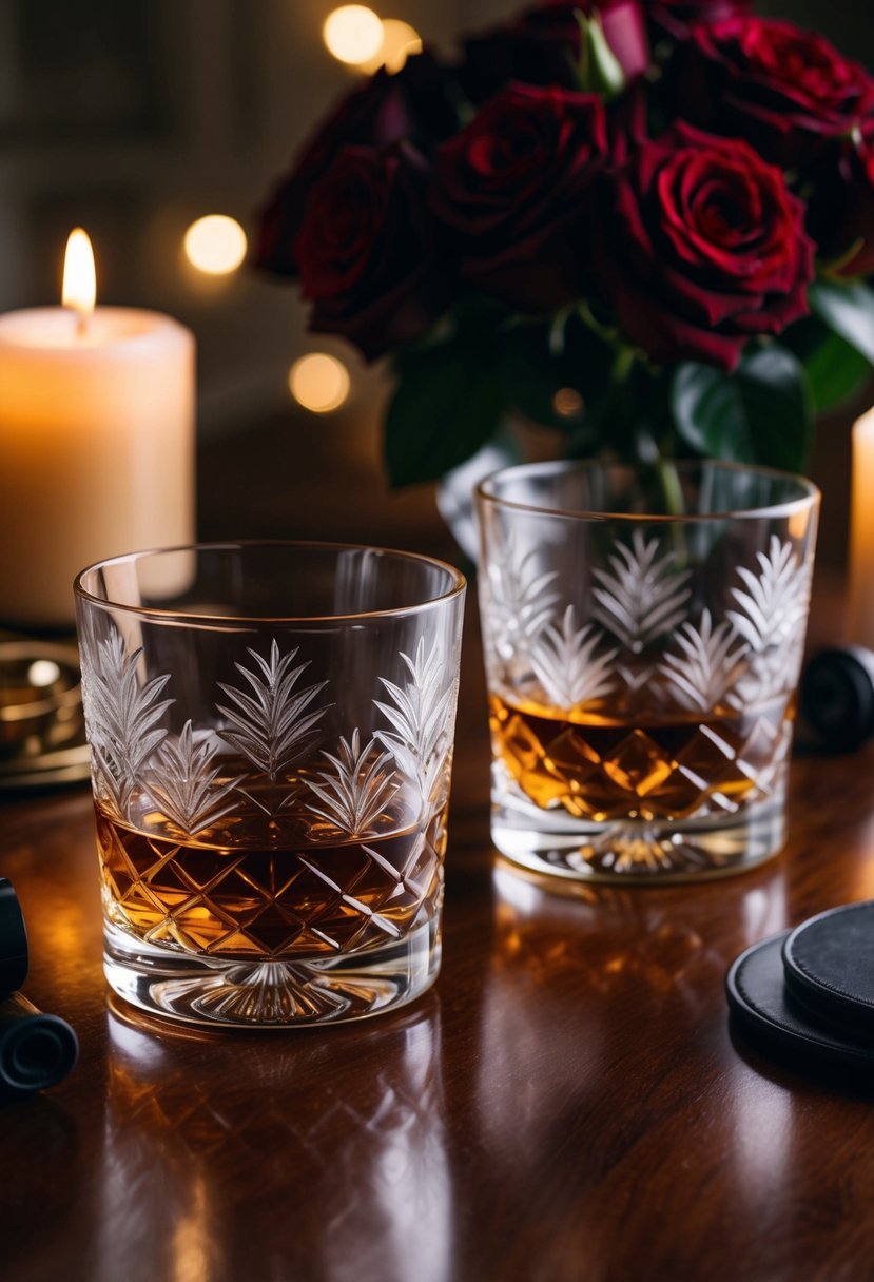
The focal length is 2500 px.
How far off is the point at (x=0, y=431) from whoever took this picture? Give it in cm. 70.6 cm.
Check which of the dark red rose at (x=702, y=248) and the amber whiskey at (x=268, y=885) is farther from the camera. The dark red rose.
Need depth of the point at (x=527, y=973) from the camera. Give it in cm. 59.5 cm.
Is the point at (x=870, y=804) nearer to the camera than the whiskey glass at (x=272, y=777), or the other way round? The whiskey glass at (x=272, y=777).
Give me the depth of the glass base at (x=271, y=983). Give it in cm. 55.4 cm.
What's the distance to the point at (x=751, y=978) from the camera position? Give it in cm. 56.9 cm.
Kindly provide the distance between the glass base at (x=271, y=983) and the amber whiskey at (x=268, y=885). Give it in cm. 2.5 cm.
